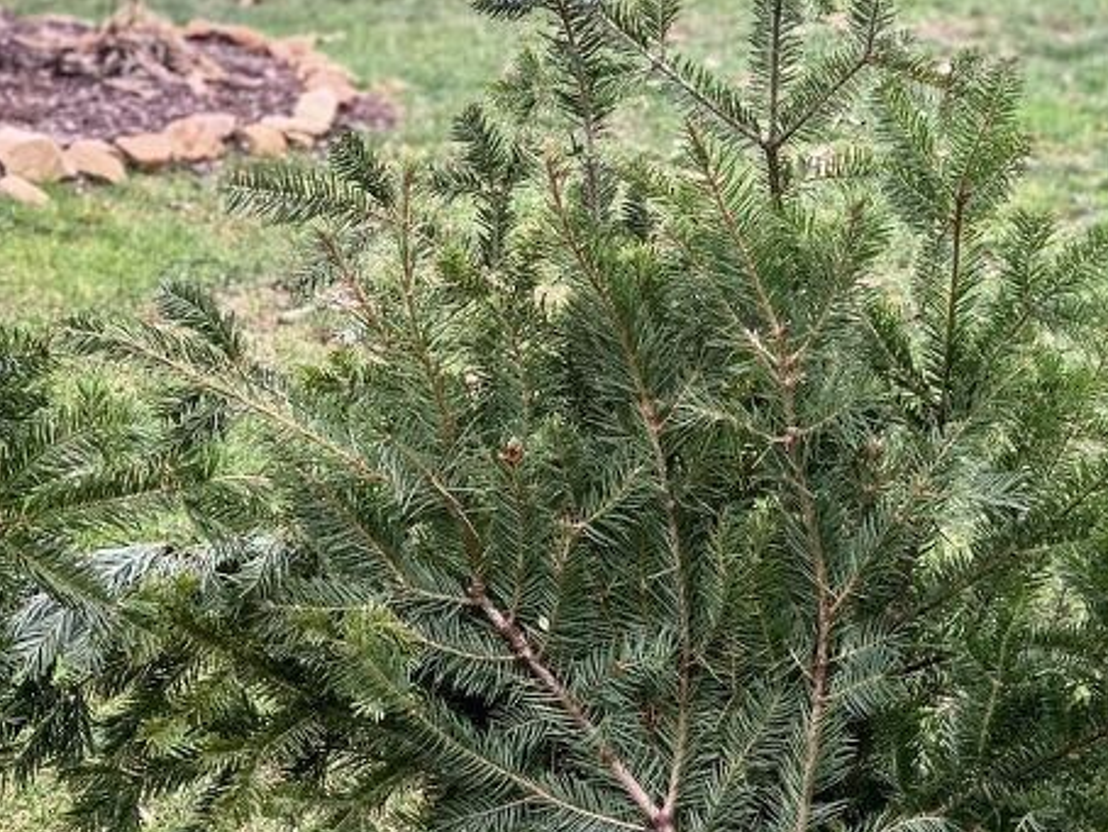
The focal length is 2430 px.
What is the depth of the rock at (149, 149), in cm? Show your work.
Edge pixels: (117, 149), (174, 149)
Actual size ≈ 19.8 cm
Size in the image = 174 - 117 = 57 px
Distance = focal length * actual size / size in the image = 2430 * 19.8 / 57 = 844.1 cm
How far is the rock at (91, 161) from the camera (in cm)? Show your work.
Edge pixels: (63, 156), (127, 171)
Actual size ≈ 22.4 cm
Size in the image = sqrt((127 - 63)^2 + (171 - 156)^2) = 66 px
Distance = focal length * actual size / size in the image = 2430 * 22.4 / 66 = 824.7 cm
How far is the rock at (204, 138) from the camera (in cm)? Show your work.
Edge pixels: (162, 133), (236, 119)
Actual size ≈ 26.4 cm
Size in the image = sqrt((236 - 162)^2 + (133 - 119)^2) = 75 px
Distance = focal length * actual size / size in the image = 2430 * 26.4 / 75 = 855.4 cm
